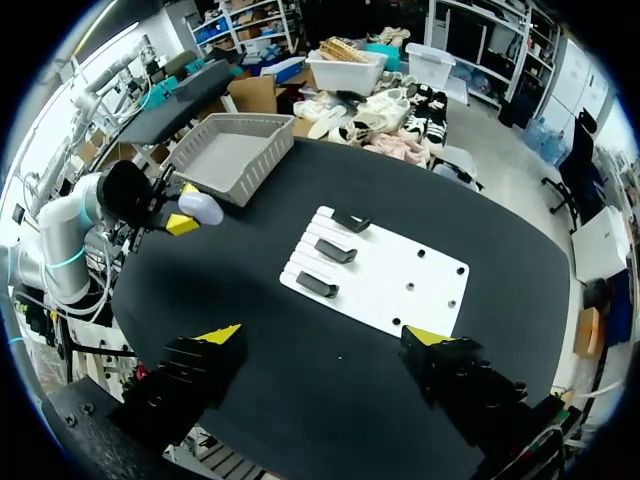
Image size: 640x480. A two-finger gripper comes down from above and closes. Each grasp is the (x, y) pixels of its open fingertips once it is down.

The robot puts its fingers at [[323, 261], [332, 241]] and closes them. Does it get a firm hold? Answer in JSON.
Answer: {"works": true}

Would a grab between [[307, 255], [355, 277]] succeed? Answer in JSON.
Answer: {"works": false, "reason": "slips"}

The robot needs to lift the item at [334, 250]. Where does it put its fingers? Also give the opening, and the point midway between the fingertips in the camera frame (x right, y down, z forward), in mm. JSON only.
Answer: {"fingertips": [[330, 266], [341, 244]], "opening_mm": 42, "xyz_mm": [19, 7, 342]}

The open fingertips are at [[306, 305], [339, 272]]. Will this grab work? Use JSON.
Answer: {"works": true}

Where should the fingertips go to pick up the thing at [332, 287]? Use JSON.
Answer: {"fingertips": [[312, 299], [324, 276]]}

